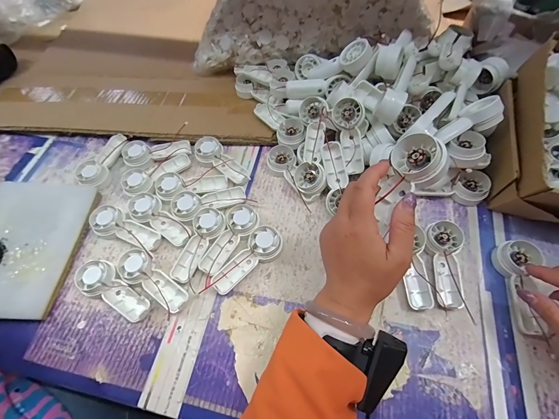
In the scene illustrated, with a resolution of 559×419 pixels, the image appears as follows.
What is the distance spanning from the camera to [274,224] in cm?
43.1

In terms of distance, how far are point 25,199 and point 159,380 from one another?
357mm

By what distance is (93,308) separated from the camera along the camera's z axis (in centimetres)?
38.1

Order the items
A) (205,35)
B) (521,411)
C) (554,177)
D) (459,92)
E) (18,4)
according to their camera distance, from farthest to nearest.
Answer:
(18,4)
(205,35)
(459,92)
(554,177)
(521,411)

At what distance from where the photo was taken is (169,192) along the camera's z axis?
0.44 m

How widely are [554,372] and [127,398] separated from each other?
0.48m

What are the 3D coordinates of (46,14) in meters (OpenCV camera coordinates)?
(-0.619, -0.517, 0.766)

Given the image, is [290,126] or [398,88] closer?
[398,88]

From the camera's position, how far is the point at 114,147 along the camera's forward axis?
51.1 centimetres

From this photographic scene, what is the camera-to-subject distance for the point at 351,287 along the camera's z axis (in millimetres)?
260

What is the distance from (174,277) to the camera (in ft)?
1.26

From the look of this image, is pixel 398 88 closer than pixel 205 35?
Yes

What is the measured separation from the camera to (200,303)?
37.7cm

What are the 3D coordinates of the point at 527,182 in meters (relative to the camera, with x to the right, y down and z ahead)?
(0.292, -0.032, 0.340)

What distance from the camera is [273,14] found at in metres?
0.51

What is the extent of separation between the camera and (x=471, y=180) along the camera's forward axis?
0.41 metres

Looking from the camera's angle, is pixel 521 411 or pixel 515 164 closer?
pixel 521 411

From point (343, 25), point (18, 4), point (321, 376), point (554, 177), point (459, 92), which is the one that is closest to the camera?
point (321, 376)

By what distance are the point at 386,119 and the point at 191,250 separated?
33.1 cm

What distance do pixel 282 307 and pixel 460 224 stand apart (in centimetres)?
27.4

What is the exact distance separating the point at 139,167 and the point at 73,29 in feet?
1.83

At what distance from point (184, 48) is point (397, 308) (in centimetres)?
69.8

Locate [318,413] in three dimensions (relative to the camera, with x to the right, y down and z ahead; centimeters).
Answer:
(3.2, 17.1, 24.1)
